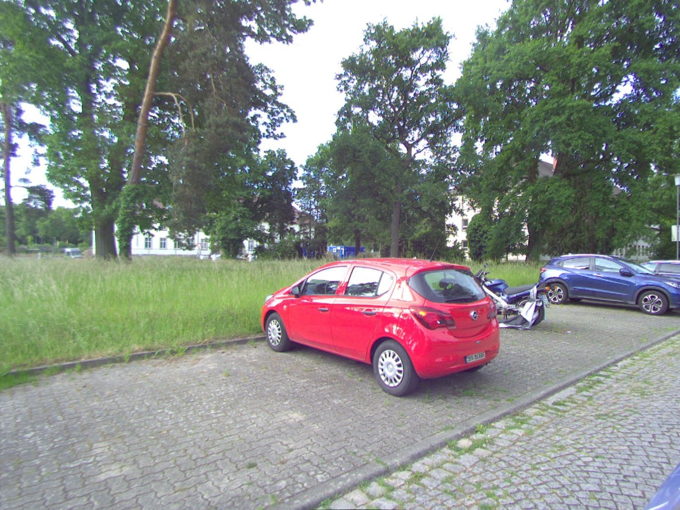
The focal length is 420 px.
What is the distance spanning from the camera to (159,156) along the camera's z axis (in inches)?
940

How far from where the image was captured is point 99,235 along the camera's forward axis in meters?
26.6

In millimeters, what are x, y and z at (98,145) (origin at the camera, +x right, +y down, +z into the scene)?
(-13421, -5874, 24065)

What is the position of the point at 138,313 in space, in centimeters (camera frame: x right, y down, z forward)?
(-340, 96, 732)

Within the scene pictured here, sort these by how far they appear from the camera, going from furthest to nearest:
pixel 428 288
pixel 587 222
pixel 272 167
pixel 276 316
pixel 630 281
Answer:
pixel 272 167 → pixel 587 222 → pixel 630 281 → pixel 276 316 → pixel 428 288

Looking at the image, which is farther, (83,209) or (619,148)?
(619,148)

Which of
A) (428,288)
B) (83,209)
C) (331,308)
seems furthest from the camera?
(83,209)

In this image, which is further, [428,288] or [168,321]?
[168,321]

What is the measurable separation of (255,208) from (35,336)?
48661 mm

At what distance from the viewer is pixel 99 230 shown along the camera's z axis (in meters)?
26.6

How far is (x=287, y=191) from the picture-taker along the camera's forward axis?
53.7 meters

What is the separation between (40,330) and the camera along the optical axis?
20.4 feet

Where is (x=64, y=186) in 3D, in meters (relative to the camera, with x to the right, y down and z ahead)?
(-17.68, -4.27, 27.94)

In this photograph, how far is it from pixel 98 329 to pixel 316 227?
45544 millimetres

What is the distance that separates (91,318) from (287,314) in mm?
3177

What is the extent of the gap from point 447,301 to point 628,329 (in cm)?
642

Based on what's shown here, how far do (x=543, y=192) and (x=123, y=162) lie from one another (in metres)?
27.9

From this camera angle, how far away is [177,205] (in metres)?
20.9

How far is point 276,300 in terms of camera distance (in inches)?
263

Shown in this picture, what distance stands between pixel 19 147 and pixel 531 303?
45217 millimetres

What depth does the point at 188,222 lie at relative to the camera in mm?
21874

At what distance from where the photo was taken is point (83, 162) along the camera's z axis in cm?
2367

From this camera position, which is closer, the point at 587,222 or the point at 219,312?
the point at 219,312
